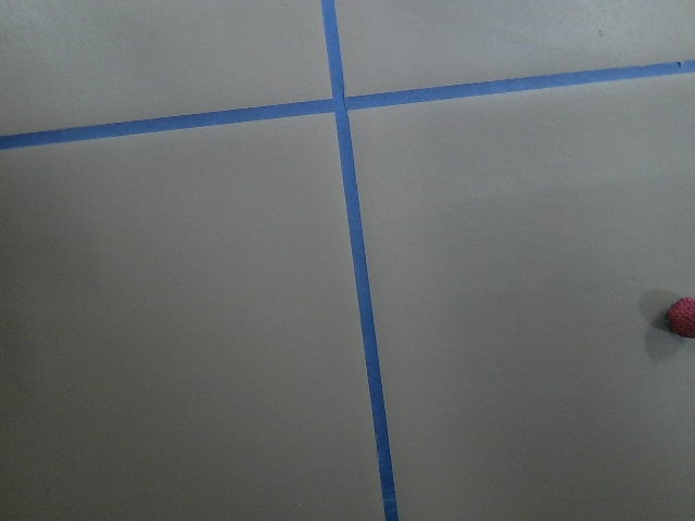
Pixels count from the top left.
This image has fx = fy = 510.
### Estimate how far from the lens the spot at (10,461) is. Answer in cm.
37.3

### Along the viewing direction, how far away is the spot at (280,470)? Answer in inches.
15.0

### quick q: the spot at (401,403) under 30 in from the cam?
yes

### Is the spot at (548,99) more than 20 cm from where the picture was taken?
yes

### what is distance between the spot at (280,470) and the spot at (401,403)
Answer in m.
0.104

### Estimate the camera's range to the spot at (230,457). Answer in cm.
37.9

